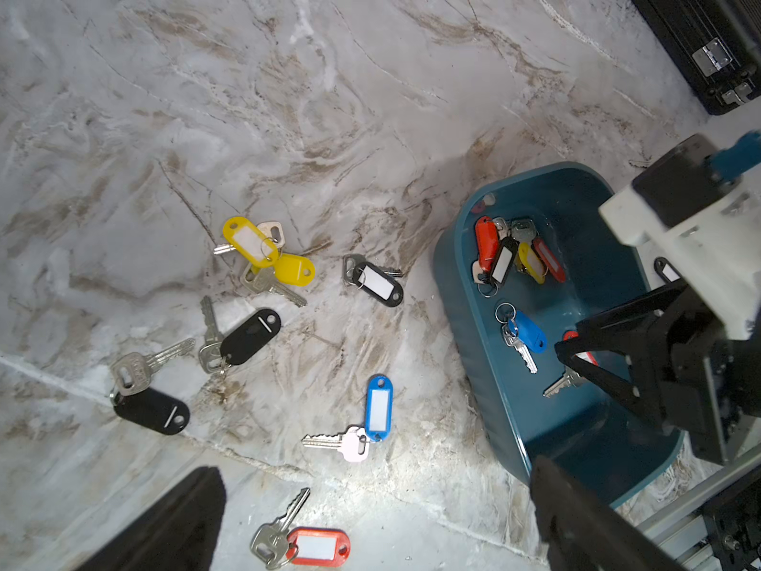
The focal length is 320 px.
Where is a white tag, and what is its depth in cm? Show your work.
Position in the image: (371, 280)
Opposite edges: (361, 274), (391, 292)
Size in pixels = sqrt((391 - 361)^2 + (292 - 274)^2) = 35 px
True size: about 3.0 cm
Distance = focal length * true size / size in pixels = 320 * 3.0 / 35 = 27.4 cm
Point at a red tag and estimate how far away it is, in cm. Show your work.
Position in the image: (320, 546)
Opposite edges: (291, 545), (350, 549)
Size in pixels = sqrt((350 - 291)^2 + (549 - 545)^2) = 59 px
True size: about 4.5 cm
Distance = focal length * true size / size in pixels = 320 * 4.5 / 59 = 24.4 cm
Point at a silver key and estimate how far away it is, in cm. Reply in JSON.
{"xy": [352, 443], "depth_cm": 25.6}
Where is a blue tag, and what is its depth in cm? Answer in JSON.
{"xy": [378, 421], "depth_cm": 26.0}
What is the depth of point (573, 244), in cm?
31.2
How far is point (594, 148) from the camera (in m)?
0.356
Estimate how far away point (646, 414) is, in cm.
19.5
